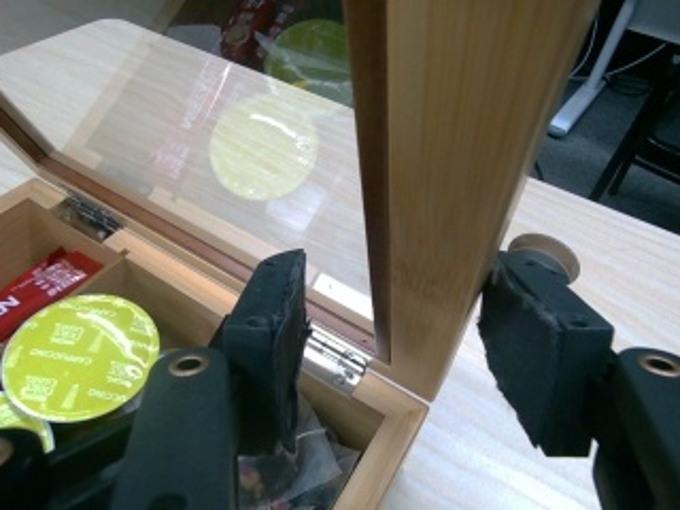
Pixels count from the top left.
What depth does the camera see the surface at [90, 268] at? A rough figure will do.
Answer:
23 centimeters.
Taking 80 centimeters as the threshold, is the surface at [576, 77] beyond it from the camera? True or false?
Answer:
True.
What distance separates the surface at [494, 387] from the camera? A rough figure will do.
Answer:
25 centimeters.
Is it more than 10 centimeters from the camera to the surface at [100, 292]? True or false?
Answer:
True.
